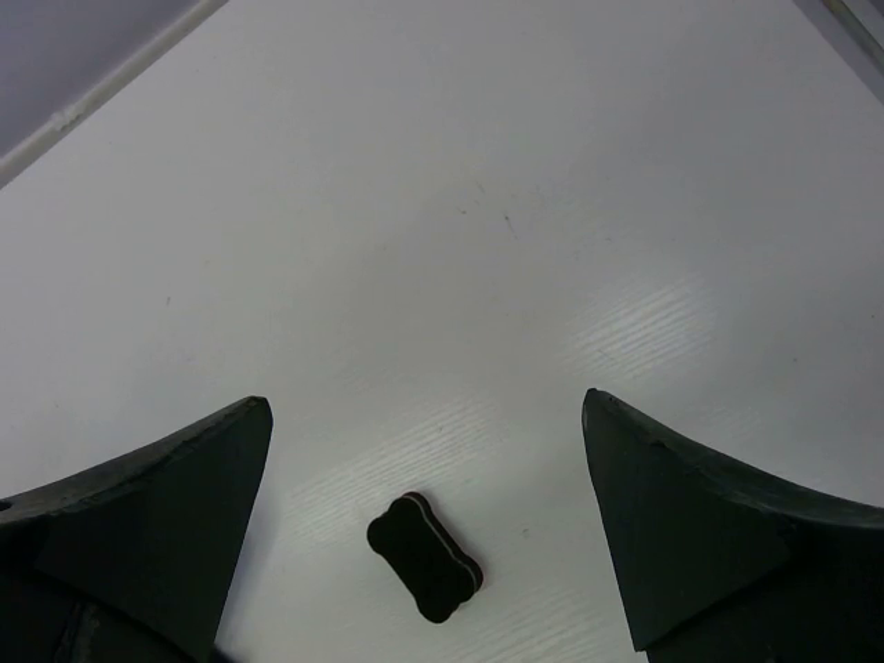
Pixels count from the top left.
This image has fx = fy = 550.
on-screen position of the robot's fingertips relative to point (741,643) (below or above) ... above
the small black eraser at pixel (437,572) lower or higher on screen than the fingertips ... lower
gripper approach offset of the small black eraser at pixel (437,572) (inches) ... 0.6
